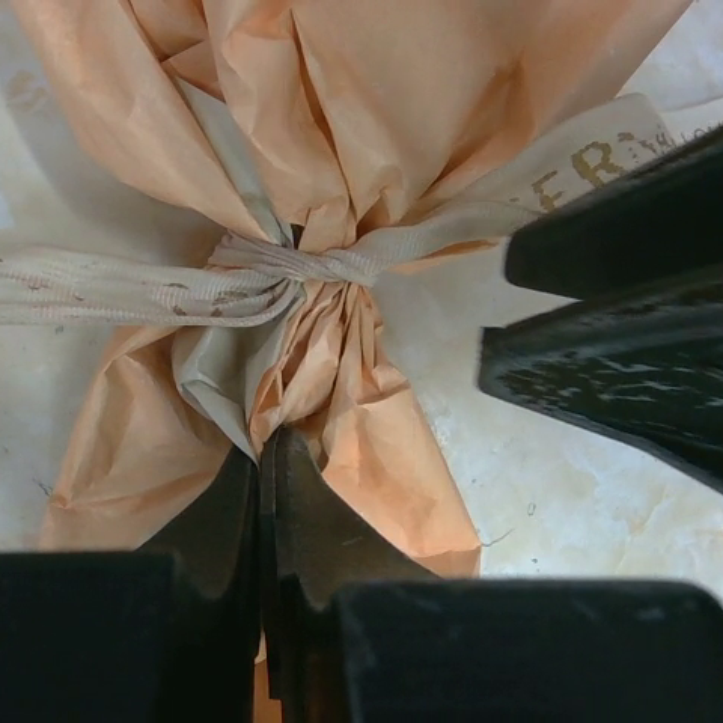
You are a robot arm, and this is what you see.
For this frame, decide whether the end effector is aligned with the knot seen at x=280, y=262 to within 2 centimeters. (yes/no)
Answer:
No.
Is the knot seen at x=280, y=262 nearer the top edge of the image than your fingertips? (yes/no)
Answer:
Yes.
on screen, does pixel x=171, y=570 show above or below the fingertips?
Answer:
Below.
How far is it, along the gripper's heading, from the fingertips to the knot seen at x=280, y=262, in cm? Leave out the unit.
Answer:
2.0
